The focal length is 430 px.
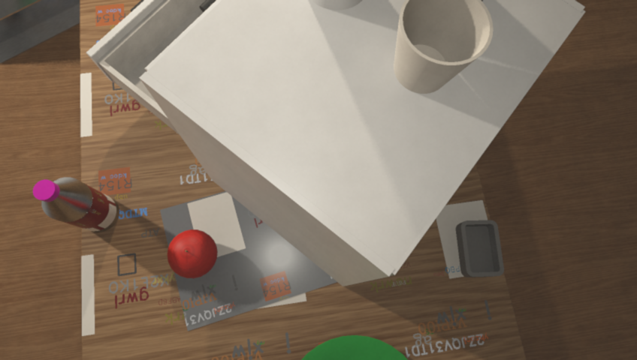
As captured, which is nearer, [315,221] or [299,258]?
[315,221]

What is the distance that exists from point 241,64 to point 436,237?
1.718ft

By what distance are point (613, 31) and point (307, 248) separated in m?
1.702

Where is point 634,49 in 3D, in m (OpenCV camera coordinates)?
(1.231, -0.508, 1.657)

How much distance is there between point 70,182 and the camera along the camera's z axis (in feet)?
2.135

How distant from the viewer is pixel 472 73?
0.454 metres

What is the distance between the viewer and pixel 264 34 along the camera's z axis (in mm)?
453

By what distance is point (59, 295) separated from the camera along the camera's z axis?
1307mm

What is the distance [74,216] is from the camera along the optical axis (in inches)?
25.67

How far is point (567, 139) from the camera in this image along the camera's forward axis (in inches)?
60.59

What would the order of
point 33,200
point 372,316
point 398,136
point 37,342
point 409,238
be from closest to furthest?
point 409,238, point 398,136, point 372,316, point 37,342, point 33,200

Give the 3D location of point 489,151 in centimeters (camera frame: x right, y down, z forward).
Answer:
(60.7, -10.0, 151.0)

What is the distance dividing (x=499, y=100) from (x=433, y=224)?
1.313ft

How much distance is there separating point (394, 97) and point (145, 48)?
499 mm

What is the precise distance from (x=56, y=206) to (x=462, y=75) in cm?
58.8

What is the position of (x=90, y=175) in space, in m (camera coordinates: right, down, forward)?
(-0.428, -0.008, 0.798)

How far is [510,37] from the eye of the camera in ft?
1.536

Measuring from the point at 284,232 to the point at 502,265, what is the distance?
1.313 ft

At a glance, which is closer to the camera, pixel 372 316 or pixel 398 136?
pixel 398 136

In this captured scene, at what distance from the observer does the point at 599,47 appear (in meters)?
1.651

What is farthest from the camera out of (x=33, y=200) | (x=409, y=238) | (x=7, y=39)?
(x=7, y=39)

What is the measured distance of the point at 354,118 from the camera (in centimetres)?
43.3
